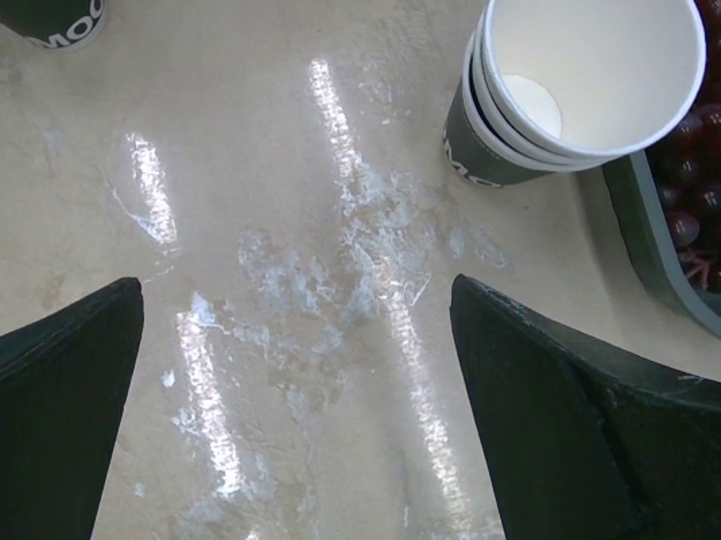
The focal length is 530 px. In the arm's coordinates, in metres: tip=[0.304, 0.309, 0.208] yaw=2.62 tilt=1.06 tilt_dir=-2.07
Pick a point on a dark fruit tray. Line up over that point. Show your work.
Dark fruit tray: pixel (654, 257)
Where the gripper would land: (312, 307)
Error right in the picture ~ 0.182 m
Error up in the picture ~ 0.024 m
Picture right, in the arm's axes = (cos(yaw), sin(yaw)) = (cos(2.62), sin(2.62)) = (-0.867, 0.498)
Picture up, in the arm's axes = (-sin(yaw), cos(yaw)) = (-0.498, -0.867)
Move = error right * picture right + error up * picture up = 0.182 * (-0.867, 0.498) + 0.024 * (-0.498, -0.867) = (-0.170, 0.070) m
Target = tip + move = (0.304, 0.309) + (-0.170, 0.070) = (0.134, 0.379) m
Length of the move = sqrt((-0.170)**2 + 0.070**2) = 0.184 m
Lined up before moving (within 0.02 m)? 0.184 >= 0.02, so no
